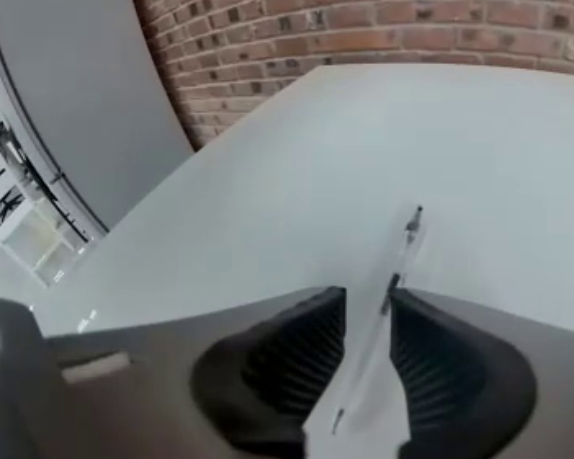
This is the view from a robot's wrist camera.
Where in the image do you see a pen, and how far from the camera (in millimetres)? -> x=401, y=258, 167 mm
